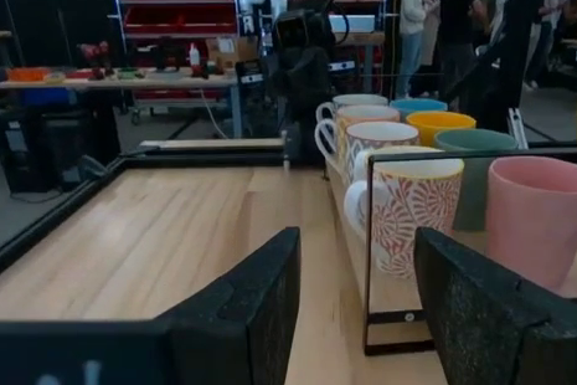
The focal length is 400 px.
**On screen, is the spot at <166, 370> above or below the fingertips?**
below

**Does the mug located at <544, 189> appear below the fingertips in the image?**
no

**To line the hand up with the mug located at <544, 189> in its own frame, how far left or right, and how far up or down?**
17.2 centimeters to the right, then 6.9 centimeters down

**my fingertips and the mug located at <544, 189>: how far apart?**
~28.7 centimeters

